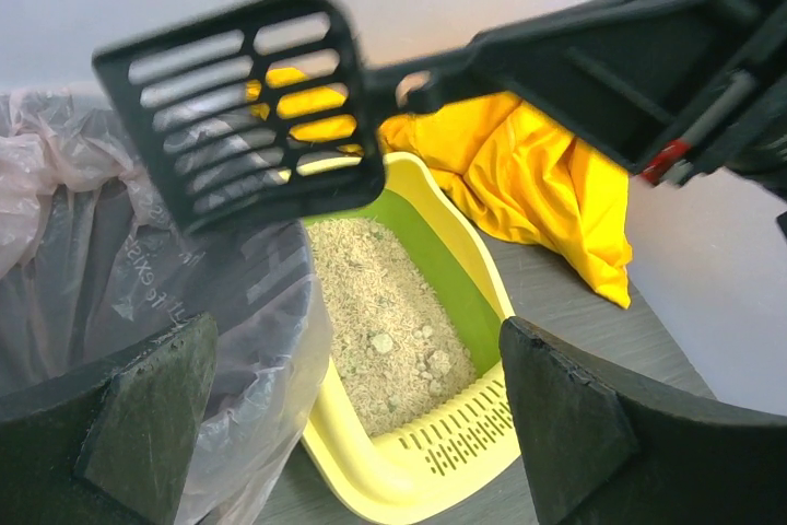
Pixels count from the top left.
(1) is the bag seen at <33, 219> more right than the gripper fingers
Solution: no
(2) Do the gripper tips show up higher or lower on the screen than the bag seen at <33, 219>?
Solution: lower
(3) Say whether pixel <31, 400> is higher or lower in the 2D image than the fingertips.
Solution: lower
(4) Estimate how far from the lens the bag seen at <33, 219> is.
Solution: 0.248 m
